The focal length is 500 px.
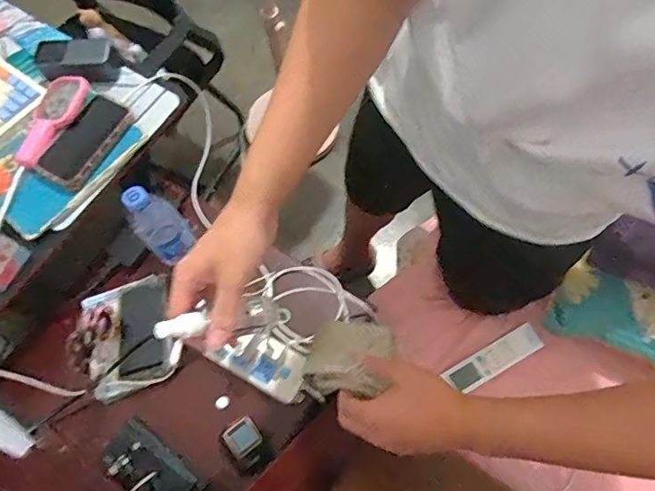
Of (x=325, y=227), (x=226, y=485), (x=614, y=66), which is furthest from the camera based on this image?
(x=325, y=227)

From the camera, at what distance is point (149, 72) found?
1.095 metres

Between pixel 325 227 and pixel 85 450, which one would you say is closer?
pixel 85 450

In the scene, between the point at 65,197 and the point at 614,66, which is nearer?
the point at 614,66

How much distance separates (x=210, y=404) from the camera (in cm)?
78.4

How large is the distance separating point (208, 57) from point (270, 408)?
91.1 centimetres

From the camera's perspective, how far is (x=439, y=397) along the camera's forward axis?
47.9 cm

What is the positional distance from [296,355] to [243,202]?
401 mm

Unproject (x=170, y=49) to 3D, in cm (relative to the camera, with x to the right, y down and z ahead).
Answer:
(-34.7, -43.3, 112.0)

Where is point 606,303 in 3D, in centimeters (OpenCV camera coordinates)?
(45.6, 9.5, 81.8)

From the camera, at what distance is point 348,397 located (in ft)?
1.715

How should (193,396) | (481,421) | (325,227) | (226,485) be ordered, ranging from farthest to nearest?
(325,227), (193,396), (226,485), (481,421)

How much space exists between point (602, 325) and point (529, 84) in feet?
2.005

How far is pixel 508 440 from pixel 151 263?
639 millimetres

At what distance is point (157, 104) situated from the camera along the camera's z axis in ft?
2.758

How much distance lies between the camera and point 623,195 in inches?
16.44

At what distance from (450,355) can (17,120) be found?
2.691 feet

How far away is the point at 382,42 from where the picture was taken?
1.506 ft

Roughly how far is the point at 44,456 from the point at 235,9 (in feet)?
4.994

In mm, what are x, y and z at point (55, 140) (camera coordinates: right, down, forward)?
(-420, -162, 782)

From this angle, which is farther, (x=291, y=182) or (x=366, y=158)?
(x=366, y=158)

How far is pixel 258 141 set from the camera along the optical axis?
1.468 feet

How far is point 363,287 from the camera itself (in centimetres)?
146.7
